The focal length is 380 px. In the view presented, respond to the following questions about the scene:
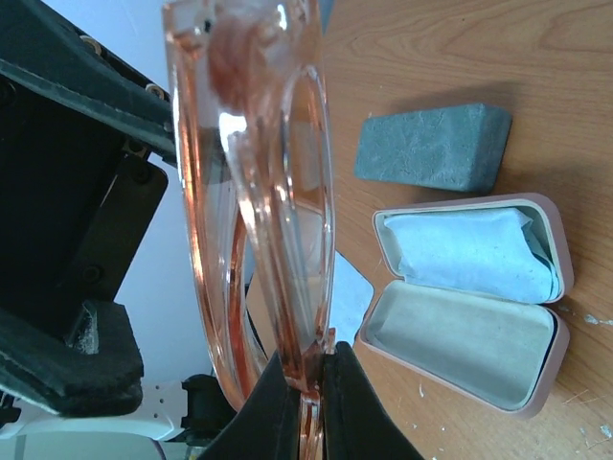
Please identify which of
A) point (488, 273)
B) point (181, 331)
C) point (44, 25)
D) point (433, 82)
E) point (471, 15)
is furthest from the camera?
point (181, 331)

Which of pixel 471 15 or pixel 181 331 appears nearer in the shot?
pixel 471 15

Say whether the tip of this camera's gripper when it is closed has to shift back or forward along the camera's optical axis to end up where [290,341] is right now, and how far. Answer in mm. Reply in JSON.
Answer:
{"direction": "back", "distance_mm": 19}

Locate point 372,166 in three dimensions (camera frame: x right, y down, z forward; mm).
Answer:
(67, -63, 380)

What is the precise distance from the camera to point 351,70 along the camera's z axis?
0.52 m

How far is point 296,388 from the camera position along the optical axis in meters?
0.07

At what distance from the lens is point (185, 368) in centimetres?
88.1

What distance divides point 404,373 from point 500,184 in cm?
18.7

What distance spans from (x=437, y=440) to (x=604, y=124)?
0.849 ft

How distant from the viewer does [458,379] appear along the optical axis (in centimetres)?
24.7

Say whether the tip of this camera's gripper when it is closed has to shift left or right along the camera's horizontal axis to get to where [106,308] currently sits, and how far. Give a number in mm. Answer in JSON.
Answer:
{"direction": "left", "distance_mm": 66}

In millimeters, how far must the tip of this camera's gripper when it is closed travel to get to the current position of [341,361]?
18

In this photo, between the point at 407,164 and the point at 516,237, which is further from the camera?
the point at 407,164

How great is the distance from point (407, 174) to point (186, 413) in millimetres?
408

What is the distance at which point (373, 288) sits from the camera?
1.328ft

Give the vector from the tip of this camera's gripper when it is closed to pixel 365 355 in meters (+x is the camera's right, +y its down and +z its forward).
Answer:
(0.062, 0.103, 0.305)

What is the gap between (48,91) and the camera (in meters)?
0.08

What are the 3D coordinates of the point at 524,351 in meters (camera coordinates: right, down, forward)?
(0.129, 0.073, 0.219)

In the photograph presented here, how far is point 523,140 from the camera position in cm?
27.3

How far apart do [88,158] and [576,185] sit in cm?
26.9

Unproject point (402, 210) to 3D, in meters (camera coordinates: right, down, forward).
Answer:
(0.080, -0.015, 0.311)

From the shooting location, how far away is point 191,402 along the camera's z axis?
496 mm

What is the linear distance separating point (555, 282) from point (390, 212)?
0.14 metres

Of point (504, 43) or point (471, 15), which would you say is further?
point (471, 15)

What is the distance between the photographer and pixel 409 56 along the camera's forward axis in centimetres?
40.9

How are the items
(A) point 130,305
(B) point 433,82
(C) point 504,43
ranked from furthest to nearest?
(A) point 130,305 > (B) point 433,82 > (C) point 504,43

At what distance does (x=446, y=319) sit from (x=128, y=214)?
0.24 metres
